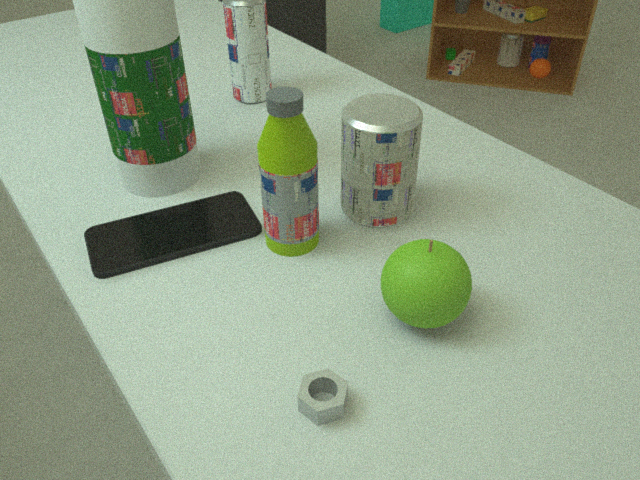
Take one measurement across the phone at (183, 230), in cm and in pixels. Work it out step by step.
Real size ≈ 15.8 cm
Edge pixels: (88, 255), (254, 213)
Size in pixels = sqrt((254 - 88)^2 + (255 - 213)^2) = 171 px
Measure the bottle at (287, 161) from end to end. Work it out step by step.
Real size ≈ 15.3 cm
Edge pixels: (286, 87), (289, 256)
Size in pixels = sqrt((289 - 286)^2 + (256 - 87)^2) = 169 px
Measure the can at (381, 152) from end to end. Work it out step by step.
Real size ≈ 12.5 cm
Edge pixels: (380, 227), (382, 94)
Size in pixels = sqrt((382 - 380)^2 + (227 - 94)^2) = 133 px
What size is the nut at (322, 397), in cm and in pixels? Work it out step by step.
Real size ≈ 3.7 cm
Edge pixels: (322, 370), (322, 424)
Size in pixels = 424 - 370 = 54 px
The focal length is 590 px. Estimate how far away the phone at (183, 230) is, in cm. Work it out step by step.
Distance from the camera = focal length * real size / size in pixels = 590 * 15.8 / 171 = 54.5 cm
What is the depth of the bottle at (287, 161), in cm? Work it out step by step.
Distance from the camera = focal length * real size / size in pixels = 590 * 15.3 / 169 = 53.4 cm
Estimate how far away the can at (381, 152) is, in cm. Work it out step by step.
Distance from the camera = focal length * real size / size in pixels = 590 * 12.5 / 133 = 55.5 cm
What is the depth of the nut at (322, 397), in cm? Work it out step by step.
Distance from the camera = focal length * real size / size in pixels = 590 * 3.7 / 54 = 40.4 cm
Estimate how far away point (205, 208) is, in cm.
59.1
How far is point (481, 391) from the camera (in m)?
0.423
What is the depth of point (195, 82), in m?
0.852
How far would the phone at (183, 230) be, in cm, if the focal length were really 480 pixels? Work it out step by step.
Distance from the camera = focal length * real size / size in pixels = 480 * 15.8 / 171 = 44.4 cm
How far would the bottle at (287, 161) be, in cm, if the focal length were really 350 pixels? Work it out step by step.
Distance from the camera = focal length * real size / size in pixels = 350 * 15.3 / 169 = 31.7 cm
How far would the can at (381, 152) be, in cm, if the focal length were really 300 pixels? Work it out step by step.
Distance from the camera = focal length * real size / size in pixels = 300 * 12.5 / 133 = 28.2 cm
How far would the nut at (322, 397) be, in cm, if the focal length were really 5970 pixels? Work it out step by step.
Distance from the camera = focal length * real size / size in pixels = 5970 * 3.7 / 54 = 409.1 cm
